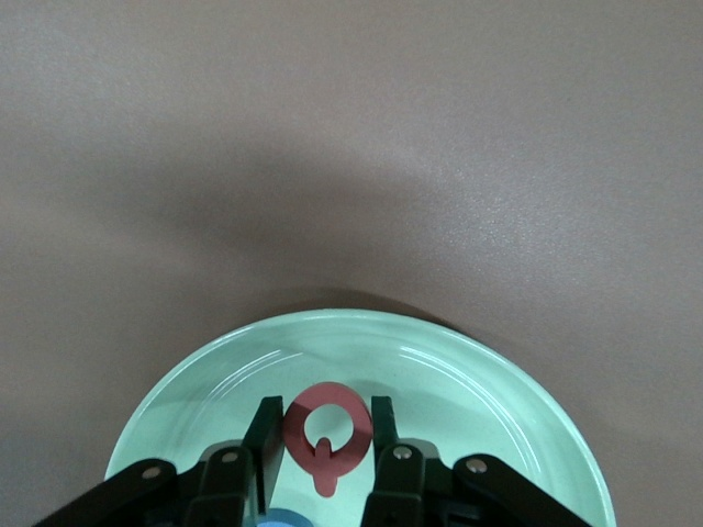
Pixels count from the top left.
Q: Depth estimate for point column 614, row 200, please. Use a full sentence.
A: The distance between the lens and point column 614, row 200 is 162 mm.
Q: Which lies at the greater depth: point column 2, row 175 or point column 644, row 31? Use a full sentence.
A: Of point column 2, row 175 and point column 644, row 31, the more distant from the viewpoint is point column 2, row 175.
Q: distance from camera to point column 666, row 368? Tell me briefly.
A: Point column 666, row 368 sits 169 mm from the camera.
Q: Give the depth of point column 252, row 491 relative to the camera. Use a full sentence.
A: The picture puts point column 252, row 491 at a depth of 108 mm.
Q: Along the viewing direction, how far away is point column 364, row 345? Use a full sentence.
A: Point column 364, row 345 has a depth from the camera of 170 mm.
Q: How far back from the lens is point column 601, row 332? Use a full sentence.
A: In camera coordinates, point column 601, row 332 has a depth of 169 mm.
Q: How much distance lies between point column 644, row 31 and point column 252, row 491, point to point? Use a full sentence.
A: Point column 644, row 31 and point column 252, row 491 are 199 mm apart.
